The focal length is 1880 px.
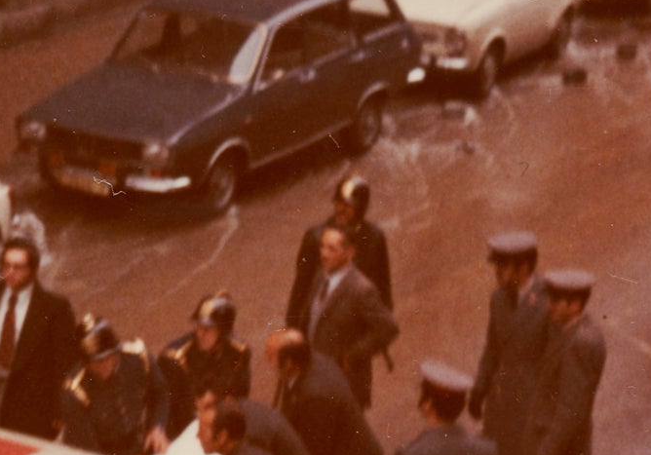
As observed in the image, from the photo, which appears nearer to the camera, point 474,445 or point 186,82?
point 474,445

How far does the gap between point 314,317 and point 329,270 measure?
0.29 meters

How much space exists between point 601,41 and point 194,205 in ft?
26.2

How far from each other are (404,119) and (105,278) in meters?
5.34

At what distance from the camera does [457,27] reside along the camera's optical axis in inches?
723

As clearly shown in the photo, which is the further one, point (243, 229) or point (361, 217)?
point (243, 229)

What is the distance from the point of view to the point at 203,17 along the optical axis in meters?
15.8

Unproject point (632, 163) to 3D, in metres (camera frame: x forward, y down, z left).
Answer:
(17.27, -0.59, -2.80)

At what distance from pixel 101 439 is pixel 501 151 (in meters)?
9.39

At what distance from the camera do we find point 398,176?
54.5 ft

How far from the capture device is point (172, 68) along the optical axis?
15.6m

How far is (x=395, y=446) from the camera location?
37.2ft

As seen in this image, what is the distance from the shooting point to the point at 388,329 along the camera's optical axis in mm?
9730

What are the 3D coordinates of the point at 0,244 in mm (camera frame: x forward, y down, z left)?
(13602, 120, 2357)

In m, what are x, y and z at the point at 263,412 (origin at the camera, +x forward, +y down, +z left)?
(7.96, 0.78, 0.26)

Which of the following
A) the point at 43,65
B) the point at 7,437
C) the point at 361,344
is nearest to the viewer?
the point at 7,437

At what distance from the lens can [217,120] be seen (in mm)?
14843

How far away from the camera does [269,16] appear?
15.7m

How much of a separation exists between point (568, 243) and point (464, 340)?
231cm

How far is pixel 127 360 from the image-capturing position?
862 cm

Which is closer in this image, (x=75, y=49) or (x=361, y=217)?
(x=361, y=217)

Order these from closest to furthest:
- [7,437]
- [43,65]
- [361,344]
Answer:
1. [7,437]
2. [361,344]
3. [43,65]

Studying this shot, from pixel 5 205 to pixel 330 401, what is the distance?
560 centimetres
